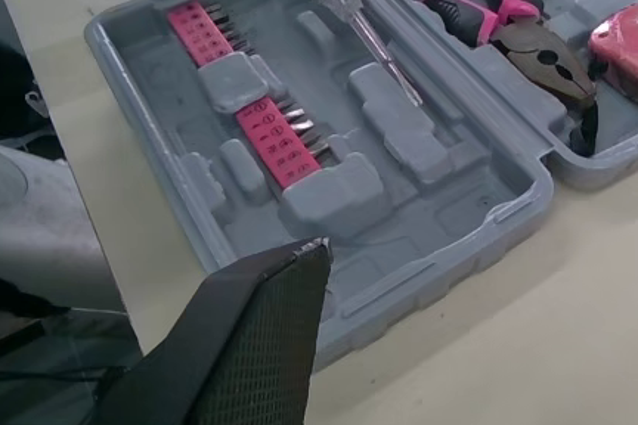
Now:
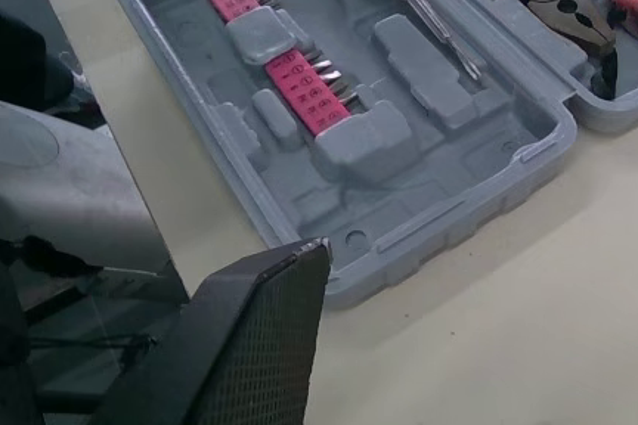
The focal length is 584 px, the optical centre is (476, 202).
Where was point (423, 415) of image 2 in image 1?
out of view
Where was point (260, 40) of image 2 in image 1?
[232, 87]
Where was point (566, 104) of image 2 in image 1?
[543, 160]
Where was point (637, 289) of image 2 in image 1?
[614, 357]
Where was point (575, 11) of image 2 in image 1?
[555, 62]
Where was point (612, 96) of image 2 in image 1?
[591, 152]
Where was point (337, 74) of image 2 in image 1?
[309, 124]
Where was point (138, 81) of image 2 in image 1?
[105, 125]
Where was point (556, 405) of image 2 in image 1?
out of view
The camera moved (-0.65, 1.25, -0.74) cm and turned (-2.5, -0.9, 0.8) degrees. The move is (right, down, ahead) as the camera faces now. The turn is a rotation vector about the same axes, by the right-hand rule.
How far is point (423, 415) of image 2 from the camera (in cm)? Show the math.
In image 1: out of view, so can't triangulate
Estimated depth ≈ 18.5 cm
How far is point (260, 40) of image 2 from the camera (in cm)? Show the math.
In image 1: (232, 87)
Lens distortion: small
Corrected for the turn = (232, 87) rotated by (2.5, 0.9, -0.8) degrees = (239, 65)
Shift in y = 65 - 40 = 25 px
Pixels from centre = 65 - 202 = -137 px
Depth = (focal length * move down - pixels from centre * move ahead) / shift = (584 * 1.25 - (-137) * (-0.74)) / 25 = (730 - 101.38) / 25 = 628.62 / 25 = 25.1 cm
